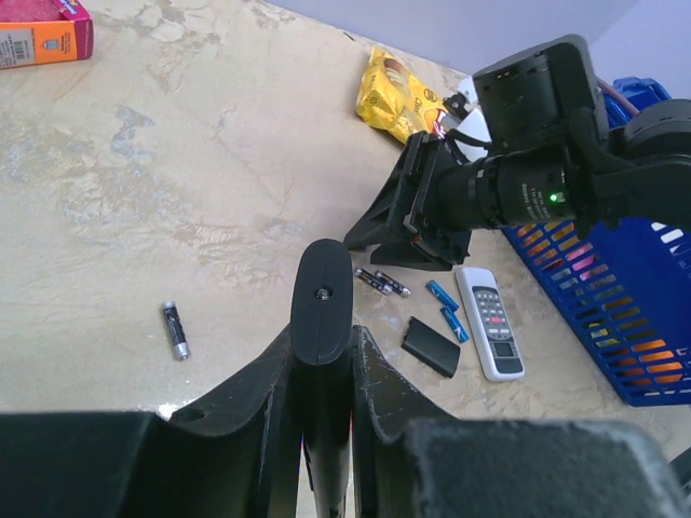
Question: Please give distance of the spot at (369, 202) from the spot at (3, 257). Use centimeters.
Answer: 33.3

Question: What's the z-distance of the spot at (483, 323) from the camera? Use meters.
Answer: 0.464

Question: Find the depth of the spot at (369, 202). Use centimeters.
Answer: 48.4

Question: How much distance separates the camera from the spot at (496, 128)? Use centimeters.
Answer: 28.7

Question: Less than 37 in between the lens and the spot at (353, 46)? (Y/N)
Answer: Y

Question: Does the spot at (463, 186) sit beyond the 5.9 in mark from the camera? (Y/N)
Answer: Y

